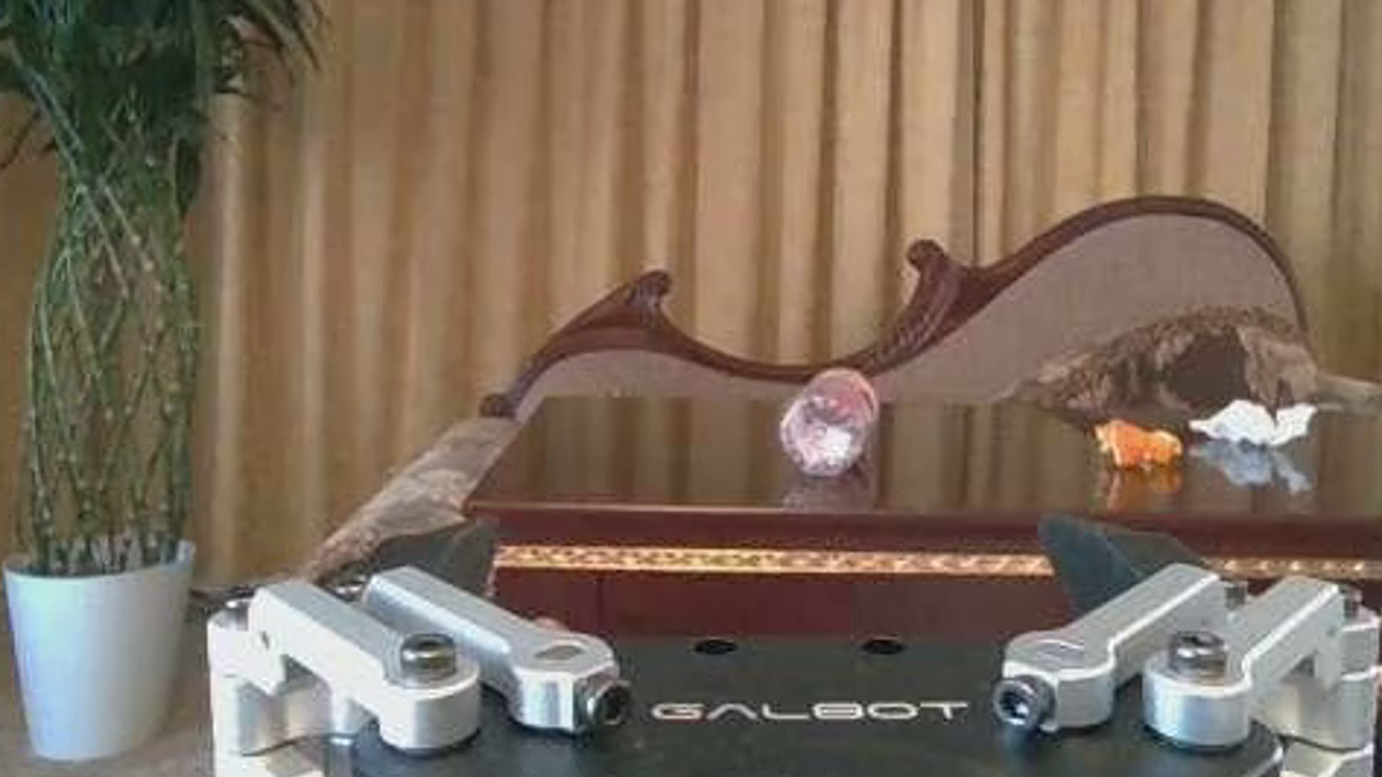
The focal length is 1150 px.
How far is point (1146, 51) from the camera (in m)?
2.967
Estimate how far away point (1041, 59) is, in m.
2.952
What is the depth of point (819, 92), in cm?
288.3
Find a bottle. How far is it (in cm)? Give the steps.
Pixel: (831, 419)
Endpoints: (800, 391), (864, 455)
Apparent size = √((864 − 800)² + (455 − 391)²) = 91 px
Actual size ≈ 6.5 cm
Depth = focal length × actual size ÷ apparent size = 1150 × 6.5 ÷ 91 = 82.1 cm
